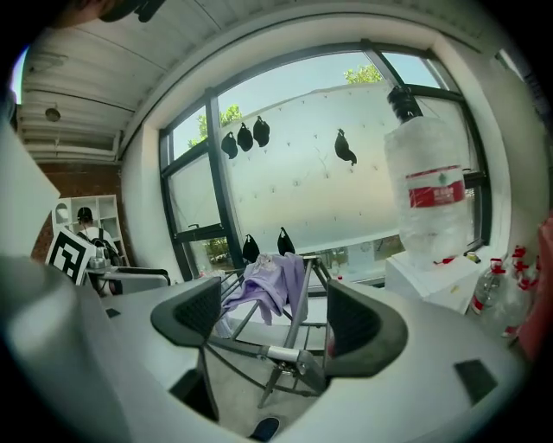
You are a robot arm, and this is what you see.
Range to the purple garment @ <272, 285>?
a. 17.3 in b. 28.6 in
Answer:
a. 17.3 in
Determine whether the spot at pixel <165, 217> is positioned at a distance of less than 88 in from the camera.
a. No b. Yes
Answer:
b. Yes
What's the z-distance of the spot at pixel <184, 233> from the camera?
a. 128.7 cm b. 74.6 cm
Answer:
a. 128.7 cm
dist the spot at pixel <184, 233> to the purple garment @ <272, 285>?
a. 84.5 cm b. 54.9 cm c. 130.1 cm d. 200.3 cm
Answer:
c. 130.1 cm
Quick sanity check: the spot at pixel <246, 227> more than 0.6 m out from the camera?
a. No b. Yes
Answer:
b. Yes
